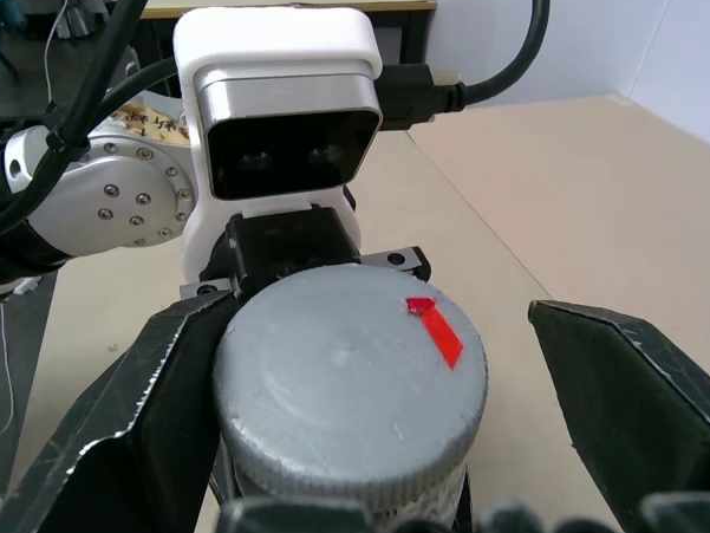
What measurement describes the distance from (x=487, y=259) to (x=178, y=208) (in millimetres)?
312

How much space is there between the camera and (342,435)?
7.0cm

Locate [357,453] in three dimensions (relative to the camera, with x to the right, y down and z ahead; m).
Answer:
(0.000, 0.028, 0.069)

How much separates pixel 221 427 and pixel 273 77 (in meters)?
0.074

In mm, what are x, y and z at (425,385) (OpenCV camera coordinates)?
(12, 20, 77)

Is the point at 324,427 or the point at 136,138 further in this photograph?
the point at 136,138

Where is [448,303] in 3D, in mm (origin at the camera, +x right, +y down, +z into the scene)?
(18, 7, 92)

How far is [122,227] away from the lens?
206mm

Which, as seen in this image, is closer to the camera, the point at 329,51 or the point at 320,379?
the point at 320,379

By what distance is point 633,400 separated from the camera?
0.227 ft

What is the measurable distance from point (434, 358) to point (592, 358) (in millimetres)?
27

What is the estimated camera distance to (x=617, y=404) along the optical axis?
0.240 ft

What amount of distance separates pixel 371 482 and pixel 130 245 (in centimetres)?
18.8

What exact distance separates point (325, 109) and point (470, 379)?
6.6 centimetres

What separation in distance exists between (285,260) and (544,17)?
10.2 centimetres

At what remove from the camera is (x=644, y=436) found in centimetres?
6.7

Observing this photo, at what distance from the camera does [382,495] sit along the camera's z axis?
0.068m

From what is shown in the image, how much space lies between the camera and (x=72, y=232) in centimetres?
20.3

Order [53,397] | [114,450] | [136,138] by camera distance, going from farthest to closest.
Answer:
[53,397] > [136,138] > [114,450]

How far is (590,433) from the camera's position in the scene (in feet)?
0.261

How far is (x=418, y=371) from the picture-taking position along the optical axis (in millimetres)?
79

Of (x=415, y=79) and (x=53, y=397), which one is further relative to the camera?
(x=53, y=397)

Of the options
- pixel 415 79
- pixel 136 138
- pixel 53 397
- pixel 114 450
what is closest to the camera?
pixel 114 450
